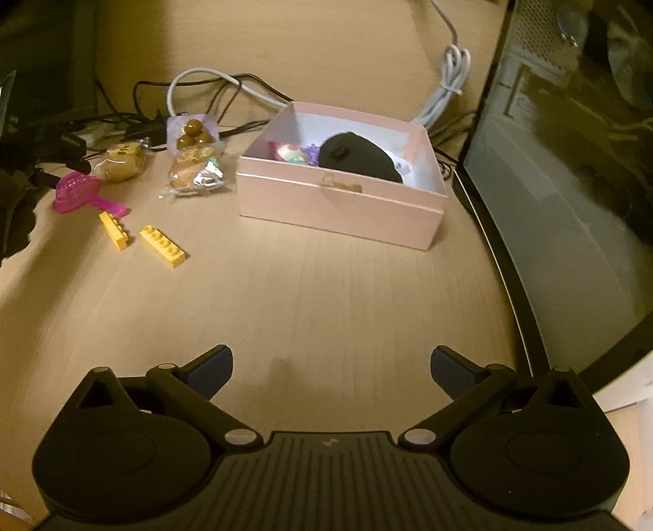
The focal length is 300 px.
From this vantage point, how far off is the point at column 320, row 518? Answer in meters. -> 0.036m
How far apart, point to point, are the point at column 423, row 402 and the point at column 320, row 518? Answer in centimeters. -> 19.1cm
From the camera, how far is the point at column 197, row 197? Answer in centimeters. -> 32.0cm
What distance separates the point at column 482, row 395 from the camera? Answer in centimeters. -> 7.1cm
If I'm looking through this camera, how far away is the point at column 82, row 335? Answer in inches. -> 7.6in
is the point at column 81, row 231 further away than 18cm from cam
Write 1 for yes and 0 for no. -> 1
